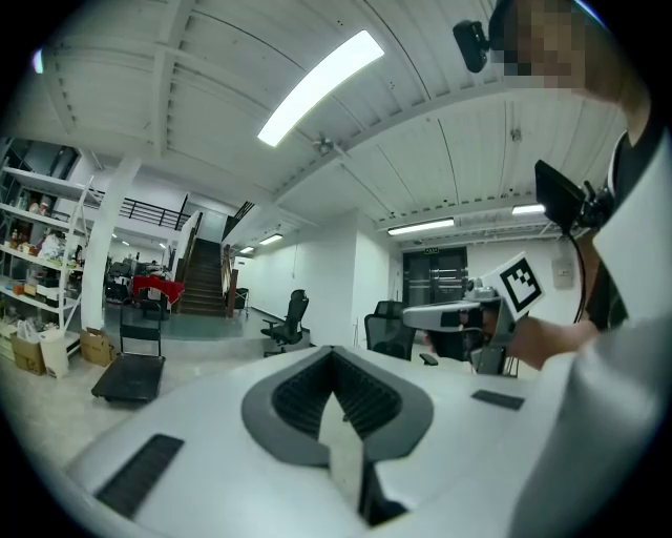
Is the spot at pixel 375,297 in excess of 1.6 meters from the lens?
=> Yes.
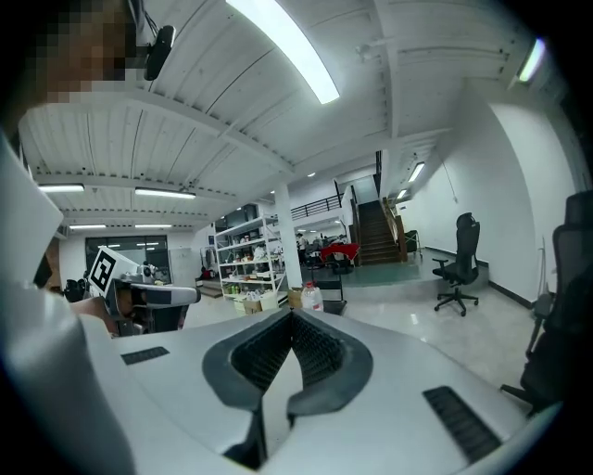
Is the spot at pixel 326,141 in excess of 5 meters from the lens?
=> No.
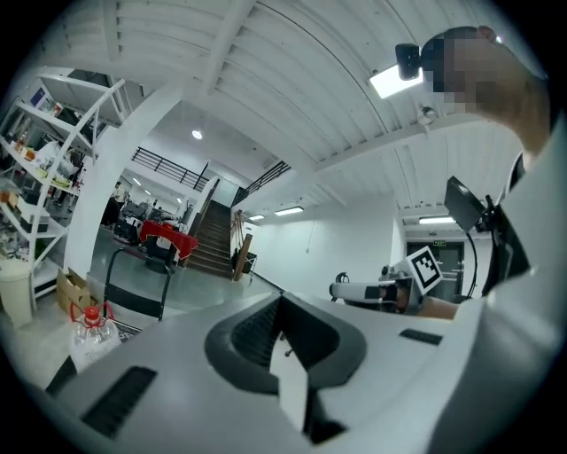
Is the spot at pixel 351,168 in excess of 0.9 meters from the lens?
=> Yes.
